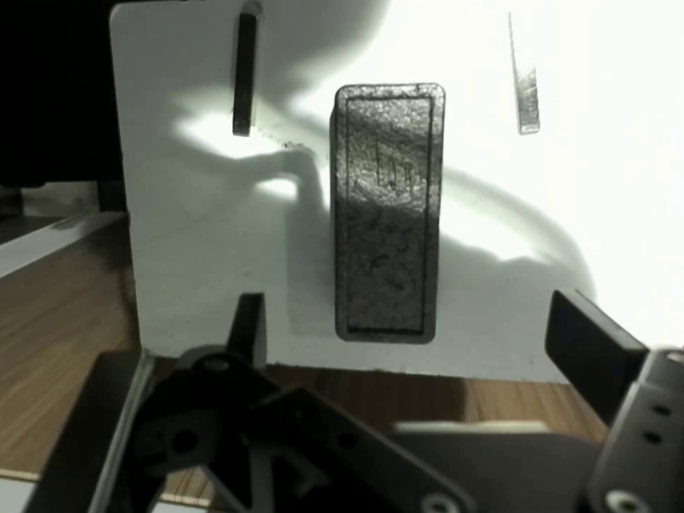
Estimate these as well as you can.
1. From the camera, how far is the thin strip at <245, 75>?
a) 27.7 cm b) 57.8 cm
a
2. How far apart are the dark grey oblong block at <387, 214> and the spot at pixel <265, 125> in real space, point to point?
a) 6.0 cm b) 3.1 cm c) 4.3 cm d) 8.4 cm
d
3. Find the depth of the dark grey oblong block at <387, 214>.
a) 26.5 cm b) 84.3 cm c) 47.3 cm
a
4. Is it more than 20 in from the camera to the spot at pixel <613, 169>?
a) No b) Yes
a
